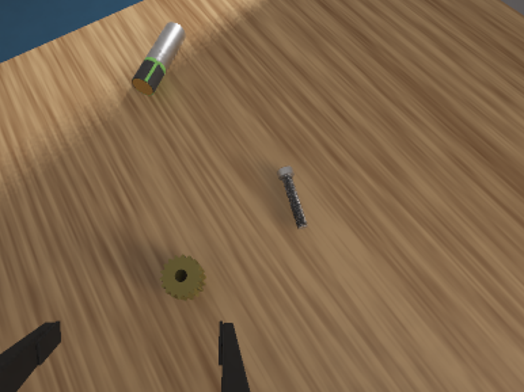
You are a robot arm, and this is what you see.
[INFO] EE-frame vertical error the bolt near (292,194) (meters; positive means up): 0.05
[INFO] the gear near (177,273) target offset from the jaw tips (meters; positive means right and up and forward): (0.01, 0.00, 0.06)
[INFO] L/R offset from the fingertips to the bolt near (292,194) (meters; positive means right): 0.09
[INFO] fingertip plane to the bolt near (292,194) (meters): 0.09
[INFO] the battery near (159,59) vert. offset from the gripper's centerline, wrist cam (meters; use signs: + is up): 0.16
